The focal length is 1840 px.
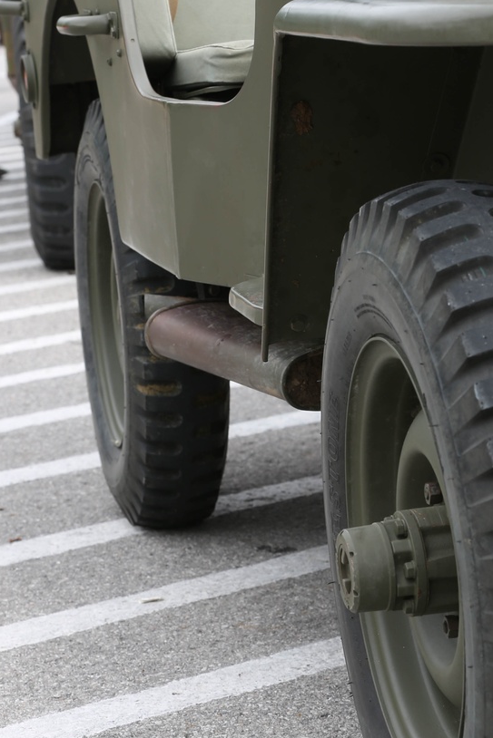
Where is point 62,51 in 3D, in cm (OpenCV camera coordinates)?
(-50, -86, 495)

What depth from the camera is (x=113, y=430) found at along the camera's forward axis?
15.9 ft

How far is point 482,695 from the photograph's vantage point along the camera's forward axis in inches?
91.3

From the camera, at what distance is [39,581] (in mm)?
4328

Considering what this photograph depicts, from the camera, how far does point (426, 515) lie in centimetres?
256

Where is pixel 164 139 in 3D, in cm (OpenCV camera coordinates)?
(-16, -46, 363)

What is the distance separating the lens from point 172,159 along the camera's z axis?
3.59 metres

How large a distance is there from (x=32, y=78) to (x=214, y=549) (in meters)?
1.48

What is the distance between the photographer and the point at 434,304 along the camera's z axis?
2.37m

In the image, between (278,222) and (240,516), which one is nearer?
(278,222)

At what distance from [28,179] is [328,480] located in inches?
217

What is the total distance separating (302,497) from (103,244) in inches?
33.3

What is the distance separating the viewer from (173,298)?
413 cm

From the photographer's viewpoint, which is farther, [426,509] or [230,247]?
[230,247]

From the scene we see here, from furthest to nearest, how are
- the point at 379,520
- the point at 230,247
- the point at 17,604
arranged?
1. the point at 17,604
2. the point at 230,247
3. the point at 379,520

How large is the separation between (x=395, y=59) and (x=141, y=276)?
1.46m

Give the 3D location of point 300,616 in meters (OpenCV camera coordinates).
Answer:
(0.12, 0.53, 3.98)

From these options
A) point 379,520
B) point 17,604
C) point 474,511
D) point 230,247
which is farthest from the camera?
point 17,604

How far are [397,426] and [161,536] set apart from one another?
1.90 m

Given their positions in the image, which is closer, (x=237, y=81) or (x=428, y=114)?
(x=428, y=114)

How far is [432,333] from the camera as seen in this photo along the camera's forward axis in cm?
237

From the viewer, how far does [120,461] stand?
15.1ft

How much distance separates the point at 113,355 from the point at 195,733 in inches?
66.6
